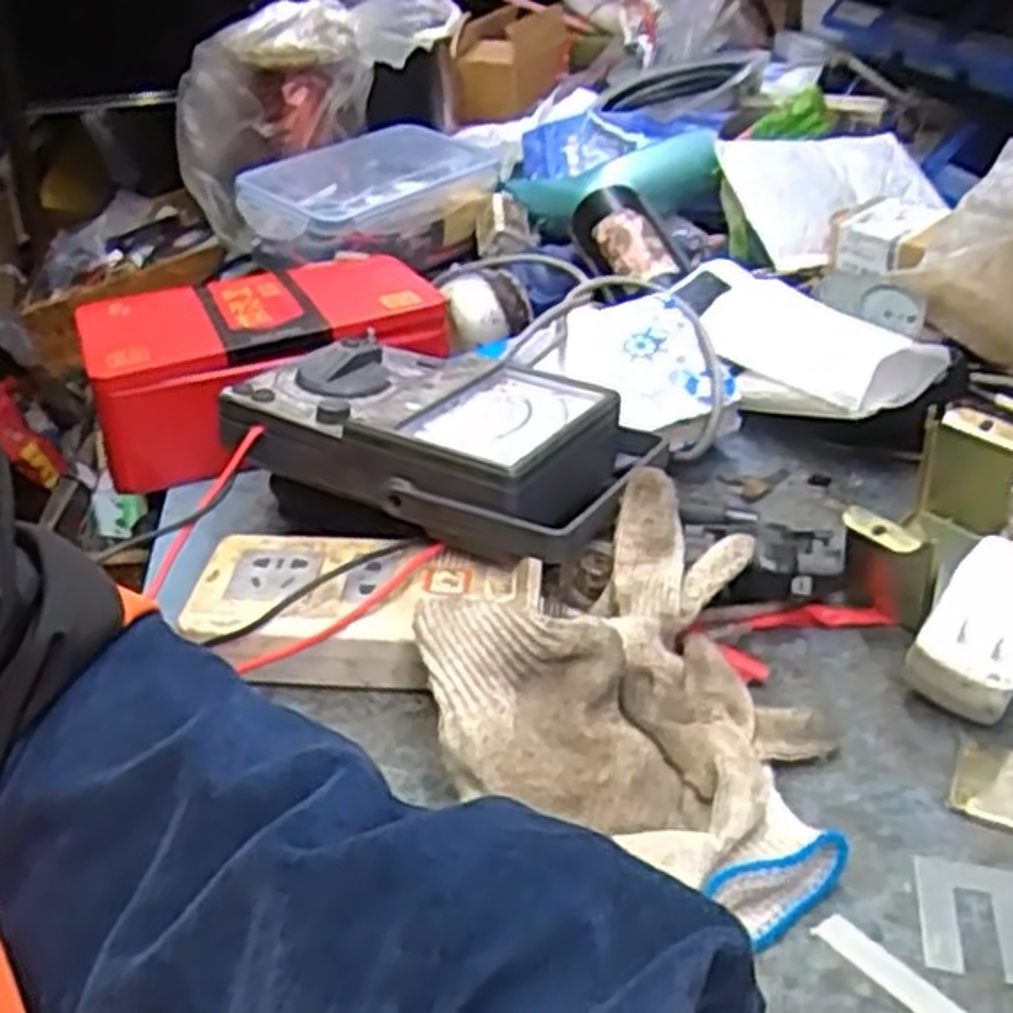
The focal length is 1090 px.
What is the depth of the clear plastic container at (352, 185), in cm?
90.1
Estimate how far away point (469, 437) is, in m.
0.50
